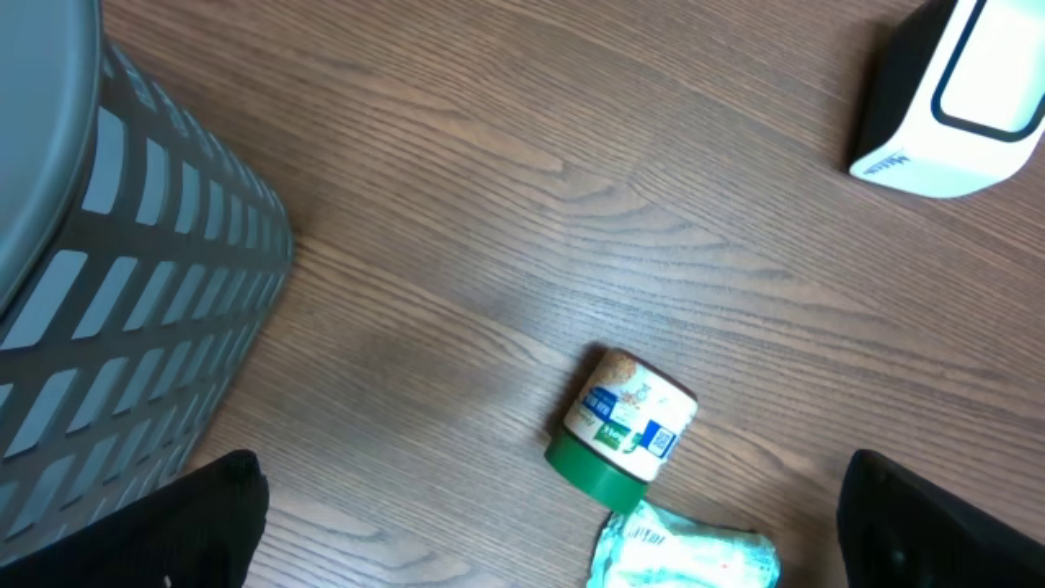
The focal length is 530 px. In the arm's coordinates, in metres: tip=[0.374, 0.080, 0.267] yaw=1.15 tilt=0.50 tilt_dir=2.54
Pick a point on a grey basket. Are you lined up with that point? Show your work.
Grey basket: at (147, 244)
Going straight down, the gripper lands at: (483, 355)
Gap right in the picture ≈ -0.104 m
Gap up in the picture ≈ 0.050 m
Picture right, in the arm's axes = (cos(yaw), sin(yaw)) = (cos(1.15), sin(1.15)) = (0.408, 0.913)
Picture up, in the arm's axes = (-sin(yaw), cos(yaw)) = (-0.913, 0.408)
Move = gap right · picture right + gap up · picture up = -0.104 · (0.408, 0.913) + 0.050 · (-0.913, 0.408) = (-0.088, -0.075) m
Target = tip + move = (0.374, 0.080) + (-0.088, -0.075) = (0.286, 0.005) m
Length of the move = √((-0.088)² + (-0.075)²) = 0.116 m
Lined up (within 0.02 m)? 0.116 ≥ 0.02, so no
